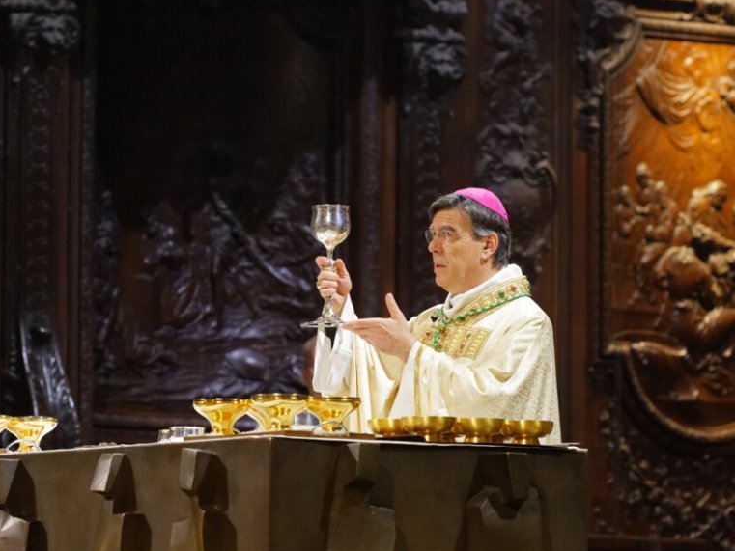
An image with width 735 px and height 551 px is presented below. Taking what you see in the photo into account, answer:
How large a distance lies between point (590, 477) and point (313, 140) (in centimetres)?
206

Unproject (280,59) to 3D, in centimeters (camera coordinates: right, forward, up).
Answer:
(-41, 1942, 101)

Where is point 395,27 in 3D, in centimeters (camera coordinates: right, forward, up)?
(13, 1915, 114)

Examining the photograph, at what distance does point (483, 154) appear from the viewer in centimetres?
1926

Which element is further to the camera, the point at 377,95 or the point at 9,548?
the point at 377,95

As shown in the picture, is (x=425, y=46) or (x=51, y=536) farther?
(x=425, y=46)

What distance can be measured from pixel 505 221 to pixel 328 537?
142 inches

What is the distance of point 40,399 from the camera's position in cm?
1716

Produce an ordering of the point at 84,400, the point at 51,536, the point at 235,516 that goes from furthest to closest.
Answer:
1. the point at 84,400
2. the point at 51,536
3. the point at 235,516

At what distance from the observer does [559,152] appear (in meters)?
19.7

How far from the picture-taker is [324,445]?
7.79m

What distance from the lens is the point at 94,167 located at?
1853 centimetres

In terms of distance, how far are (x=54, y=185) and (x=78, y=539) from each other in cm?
878

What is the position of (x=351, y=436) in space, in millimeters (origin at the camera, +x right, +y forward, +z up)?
(-32, 8091, -315)

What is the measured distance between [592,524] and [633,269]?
1.31 meters

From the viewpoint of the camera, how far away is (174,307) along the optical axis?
1898 cm

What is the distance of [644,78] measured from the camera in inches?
796

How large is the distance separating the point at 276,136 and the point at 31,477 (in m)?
10.0

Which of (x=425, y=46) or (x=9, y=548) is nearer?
(x=9, y=548)

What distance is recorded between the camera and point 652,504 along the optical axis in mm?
19932

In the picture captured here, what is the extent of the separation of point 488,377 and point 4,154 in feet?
24.6

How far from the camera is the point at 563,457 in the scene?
27.8 feet

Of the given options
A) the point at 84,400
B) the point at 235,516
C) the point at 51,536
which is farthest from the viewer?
the point at 84,400
